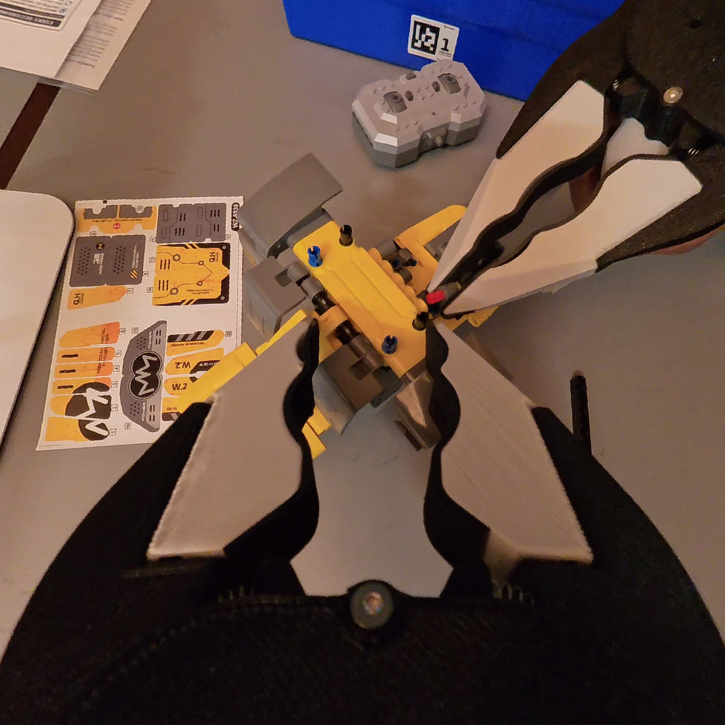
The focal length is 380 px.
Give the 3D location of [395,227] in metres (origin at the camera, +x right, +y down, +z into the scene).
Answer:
(0.027, -0.109, 0.305)

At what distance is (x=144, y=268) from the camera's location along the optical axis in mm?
292

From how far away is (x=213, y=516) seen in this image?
0.225 ft

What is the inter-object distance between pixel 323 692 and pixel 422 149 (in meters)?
0.351

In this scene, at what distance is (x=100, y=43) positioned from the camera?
1.152 feet

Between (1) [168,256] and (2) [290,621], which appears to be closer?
(2) [290,621]

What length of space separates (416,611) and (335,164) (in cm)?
33.8

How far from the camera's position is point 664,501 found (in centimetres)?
24.8

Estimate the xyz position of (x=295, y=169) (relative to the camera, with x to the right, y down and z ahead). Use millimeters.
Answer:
(-29, -83, 164)

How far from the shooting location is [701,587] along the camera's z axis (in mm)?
234

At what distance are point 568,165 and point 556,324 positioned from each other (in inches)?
6.16

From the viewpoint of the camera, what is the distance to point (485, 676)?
0.146 feet

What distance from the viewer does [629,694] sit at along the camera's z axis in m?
0.042

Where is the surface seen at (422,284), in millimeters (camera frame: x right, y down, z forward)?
(34, -43, 207)

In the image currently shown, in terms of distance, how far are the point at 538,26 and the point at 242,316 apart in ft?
1.020

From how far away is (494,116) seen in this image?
337mm

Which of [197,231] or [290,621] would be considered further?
[197,231]

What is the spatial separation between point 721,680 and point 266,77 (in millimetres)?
440

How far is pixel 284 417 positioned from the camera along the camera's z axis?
0.091 meters

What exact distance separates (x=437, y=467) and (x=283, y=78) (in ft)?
1.289
